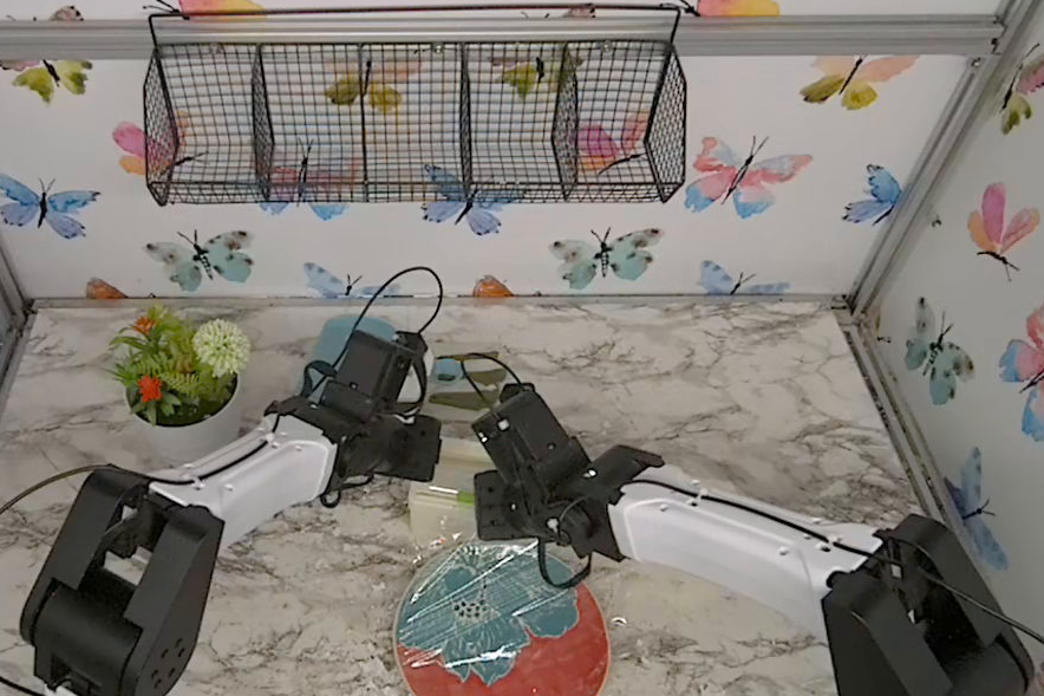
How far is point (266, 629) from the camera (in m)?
0.932
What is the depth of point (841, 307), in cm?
125.7
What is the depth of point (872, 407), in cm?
112.8
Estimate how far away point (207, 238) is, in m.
1.200
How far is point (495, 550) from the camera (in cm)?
96.3
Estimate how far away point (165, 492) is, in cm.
56.2
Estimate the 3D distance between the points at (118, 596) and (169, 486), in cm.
7.4
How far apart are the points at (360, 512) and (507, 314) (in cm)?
37.1
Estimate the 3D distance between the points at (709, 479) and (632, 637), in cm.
23.0
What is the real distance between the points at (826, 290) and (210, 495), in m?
1.025
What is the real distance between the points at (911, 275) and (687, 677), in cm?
66.1
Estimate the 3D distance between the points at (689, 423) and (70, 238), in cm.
84.1
